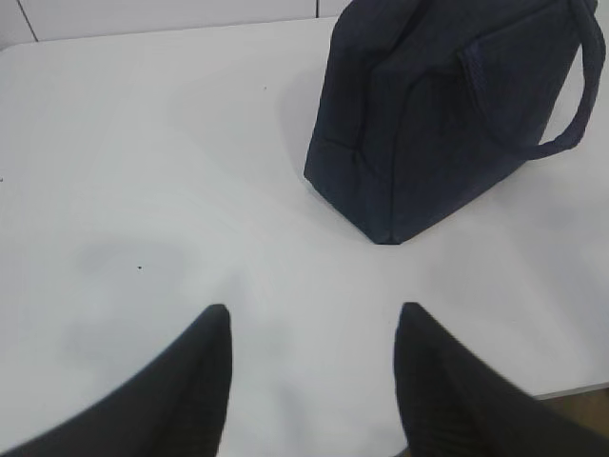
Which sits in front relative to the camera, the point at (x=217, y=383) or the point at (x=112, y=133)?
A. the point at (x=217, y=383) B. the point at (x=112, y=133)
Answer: A
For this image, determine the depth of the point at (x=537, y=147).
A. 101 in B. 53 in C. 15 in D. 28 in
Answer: C
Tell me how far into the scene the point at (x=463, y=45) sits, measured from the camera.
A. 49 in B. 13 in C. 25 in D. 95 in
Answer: B
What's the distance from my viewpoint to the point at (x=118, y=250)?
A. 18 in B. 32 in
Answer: A
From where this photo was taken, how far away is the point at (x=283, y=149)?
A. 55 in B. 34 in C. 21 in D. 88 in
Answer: C
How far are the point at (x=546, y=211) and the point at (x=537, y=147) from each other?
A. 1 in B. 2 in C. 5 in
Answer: C
